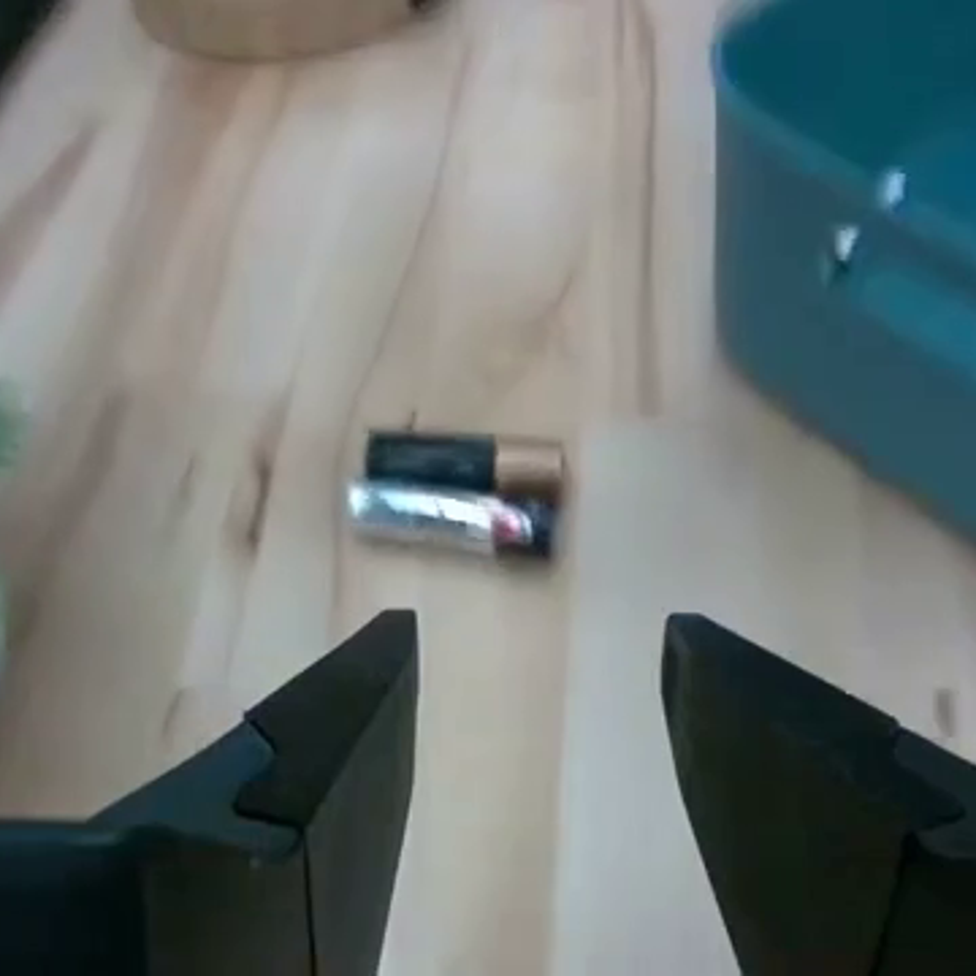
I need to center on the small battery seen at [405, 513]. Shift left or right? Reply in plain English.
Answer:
Pretty sure it's left.
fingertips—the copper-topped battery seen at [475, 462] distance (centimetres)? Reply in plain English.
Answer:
10 centimeters from the fingertips.
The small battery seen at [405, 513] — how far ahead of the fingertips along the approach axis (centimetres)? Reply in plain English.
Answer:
It's 10 centimeters.
